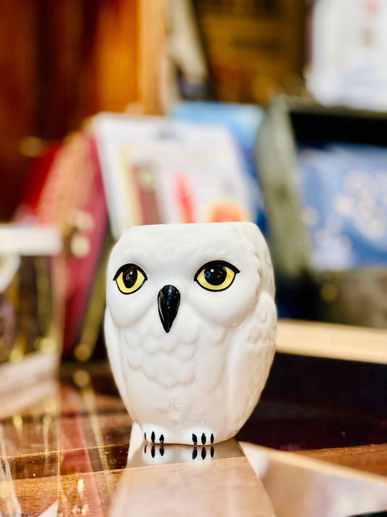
**Work out which of the blurred white package at (169, 172) and the owl-shaped mug at (190, 327) is closer to the camera. Return JSON.**
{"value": "owl-shaped mug"}

**Tell me the distance between the camera and the owl mug's yellow eye at (216, 275). In centimetres, please. Roughly is fine. Return JSON.**
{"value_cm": 36}

**Point (65, 106) closer than point (256, 300)? Return JSON.**
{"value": false}

**Report the depth value at the black beak. In centimetres, please. Roughly is fine. Return JSON.**
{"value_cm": 36}

**What's the range from the camera to the owl mug's rim? In centimetres, please. Roughly is fine. Return JSON.**
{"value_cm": 37}

**What is the true 3D distance from the owl mug's rim at (195, 225) to the owl-shaped mug at (190, 327)? In centimetres, please. Roughly is fine. Return JSON.**
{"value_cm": 5}

